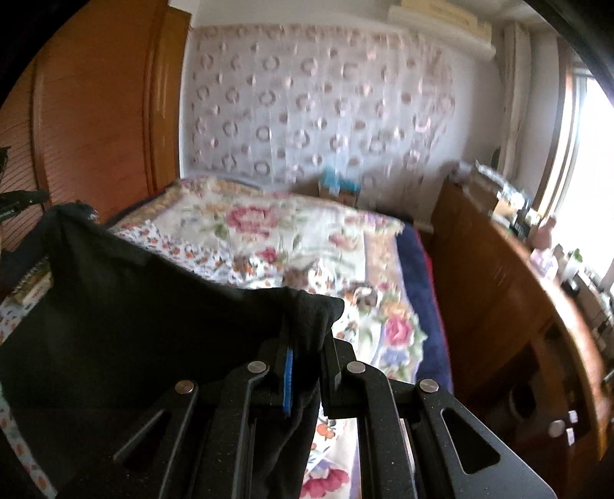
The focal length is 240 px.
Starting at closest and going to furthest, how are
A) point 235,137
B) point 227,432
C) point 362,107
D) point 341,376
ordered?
point 227,432 < point 341,376 < point 362,107 < point 235,137

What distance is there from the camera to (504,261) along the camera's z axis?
93.6 centimetres

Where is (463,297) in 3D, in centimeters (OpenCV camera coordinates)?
(99.4, 23.4, 125.6)

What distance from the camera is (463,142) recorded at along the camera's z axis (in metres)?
1.500

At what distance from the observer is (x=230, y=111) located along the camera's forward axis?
1.699m

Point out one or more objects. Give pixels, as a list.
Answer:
- wooden wardrobe [96, 115]

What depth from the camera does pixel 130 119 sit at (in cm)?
81.5

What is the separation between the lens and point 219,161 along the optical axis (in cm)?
197.9

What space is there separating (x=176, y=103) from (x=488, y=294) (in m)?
2.796

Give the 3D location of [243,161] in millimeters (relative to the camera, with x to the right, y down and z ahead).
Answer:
(-566, -894, 1966)

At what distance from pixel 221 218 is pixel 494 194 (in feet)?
5.097

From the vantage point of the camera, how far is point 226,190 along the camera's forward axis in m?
1.263

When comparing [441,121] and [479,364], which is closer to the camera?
[479,364]

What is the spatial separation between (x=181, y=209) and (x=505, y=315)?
1.695 metres

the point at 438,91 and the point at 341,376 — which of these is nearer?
the point at 341,376

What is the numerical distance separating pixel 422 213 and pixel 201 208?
178.6 centimetres

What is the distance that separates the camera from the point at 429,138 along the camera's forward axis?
155.6cm

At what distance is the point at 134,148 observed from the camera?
3.085ft
